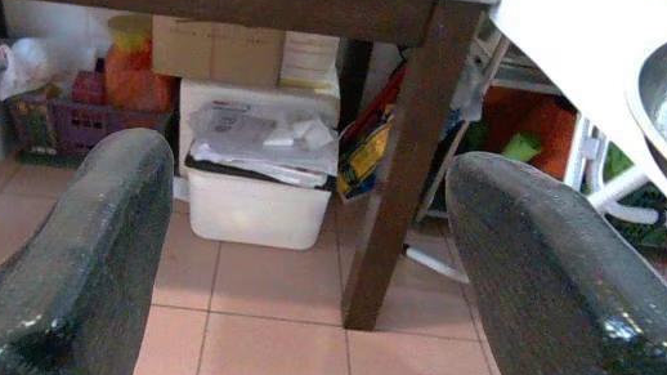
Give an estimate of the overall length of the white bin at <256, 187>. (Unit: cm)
roughly 29.0 cm
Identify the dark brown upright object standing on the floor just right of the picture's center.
It is a wooden table leg.
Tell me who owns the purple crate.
I can't tell who owns the crate from this photo.
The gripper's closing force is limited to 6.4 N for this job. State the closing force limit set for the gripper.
The closing force limit is 6.4 N.
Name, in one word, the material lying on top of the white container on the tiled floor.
Paper
